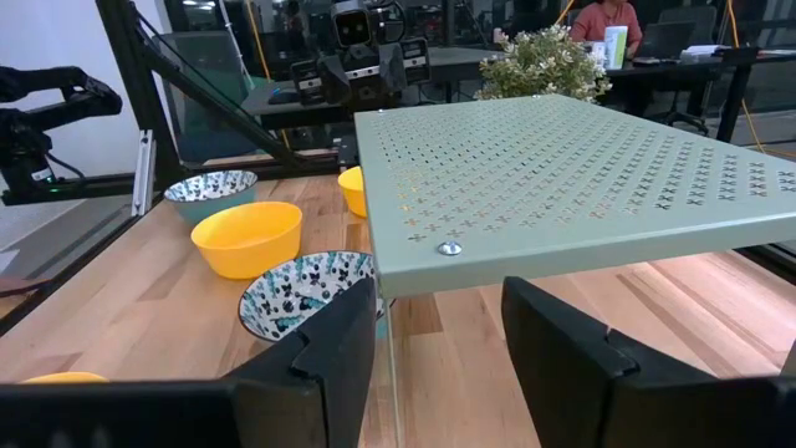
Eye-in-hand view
Along the gripper's forward direction, how far do the fingertips have left to the pale green perforated metal stand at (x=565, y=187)? 10.6 cm from the fingertips.
how much sideways and how much vertical for the gripper to target the pale green perforated metal stand You'd go 7.2 cm right and 0.1 cm up.
